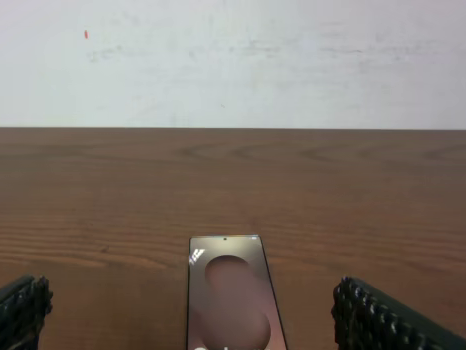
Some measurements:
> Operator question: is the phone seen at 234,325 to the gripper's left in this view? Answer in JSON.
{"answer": false}
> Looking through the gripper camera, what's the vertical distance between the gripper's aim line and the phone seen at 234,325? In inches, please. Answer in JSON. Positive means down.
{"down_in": 5.9}
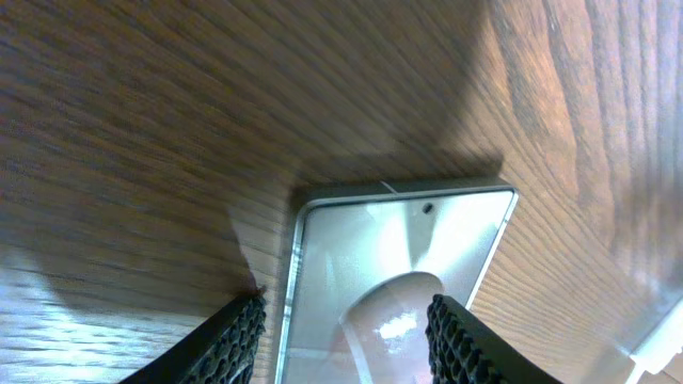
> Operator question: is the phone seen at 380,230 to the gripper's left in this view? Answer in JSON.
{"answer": false}
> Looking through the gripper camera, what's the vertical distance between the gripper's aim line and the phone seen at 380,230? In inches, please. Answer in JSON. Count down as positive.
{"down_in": -0.8}
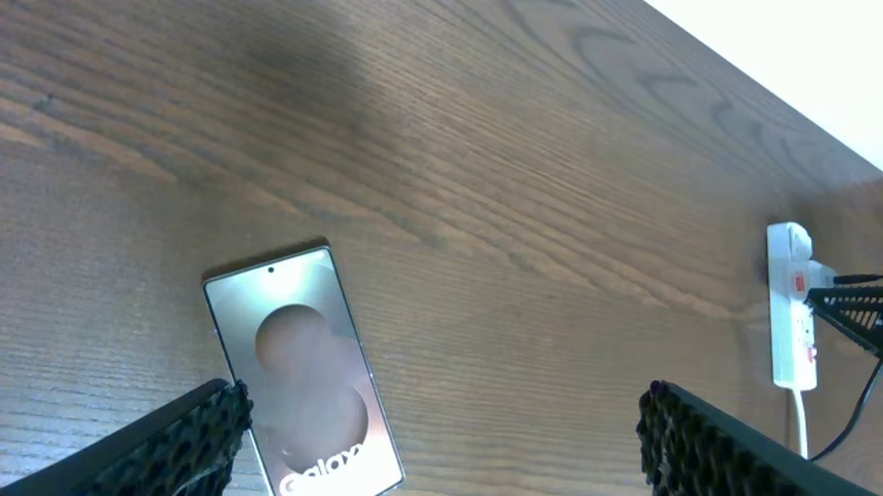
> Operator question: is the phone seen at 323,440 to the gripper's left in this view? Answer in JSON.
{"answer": true}
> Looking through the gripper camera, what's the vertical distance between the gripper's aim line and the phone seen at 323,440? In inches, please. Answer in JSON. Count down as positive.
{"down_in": 6.1}
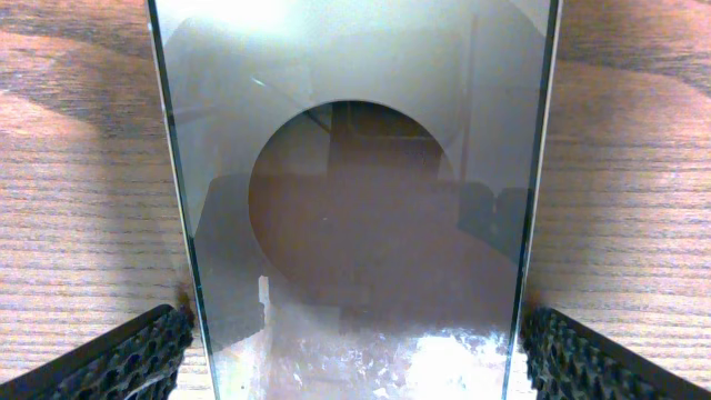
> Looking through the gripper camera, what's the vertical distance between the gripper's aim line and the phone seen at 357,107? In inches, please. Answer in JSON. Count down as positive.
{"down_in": -2.2}
